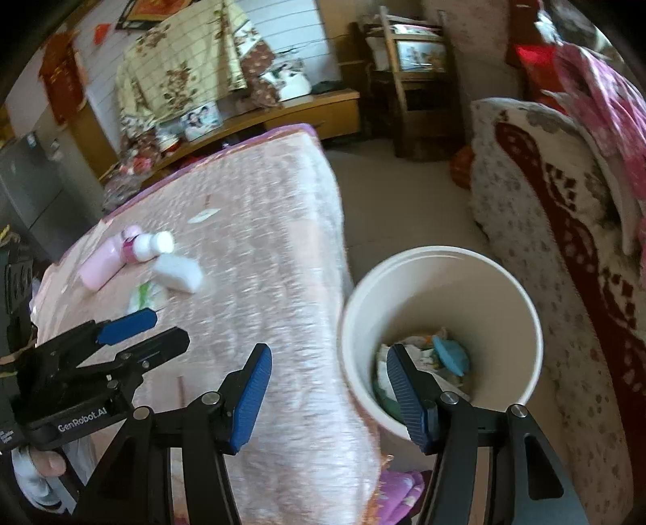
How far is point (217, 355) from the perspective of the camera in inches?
8.45

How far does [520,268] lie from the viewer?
54.7 centimetres

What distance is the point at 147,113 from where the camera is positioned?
3.369ft

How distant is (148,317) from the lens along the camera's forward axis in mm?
177

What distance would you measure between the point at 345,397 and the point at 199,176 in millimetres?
630

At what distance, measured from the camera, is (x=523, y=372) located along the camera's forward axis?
0.752 feet

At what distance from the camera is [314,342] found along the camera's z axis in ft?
0.68

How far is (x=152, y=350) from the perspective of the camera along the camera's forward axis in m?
0.12

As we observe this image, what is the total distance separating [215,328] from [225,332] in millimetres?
16

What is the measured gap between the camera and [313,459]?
144mm

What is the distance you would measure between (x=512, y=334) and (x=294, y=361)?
31.1 centimetres

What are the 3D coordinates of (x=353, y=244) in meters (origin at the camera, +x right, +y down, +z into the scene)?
(0.105, -0.162, 0.929)

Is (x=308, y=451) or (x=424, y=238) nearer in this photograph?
(x=308, y=451)

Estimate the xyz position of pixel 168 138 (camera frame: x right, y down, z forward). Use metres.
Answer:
(-1.028, -0.974, 1.175)

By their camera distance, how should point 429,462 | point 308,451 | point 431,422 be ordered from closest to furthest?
point 431,422 < point 308,451 < point 429,462

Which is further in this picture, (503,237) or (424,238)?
(424,238)

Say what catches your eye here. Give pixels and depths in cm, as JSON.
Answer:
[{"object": "bucket", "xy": [439, 263], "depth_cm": 34.5}]

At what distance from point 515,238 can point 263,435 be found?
0.73 metres
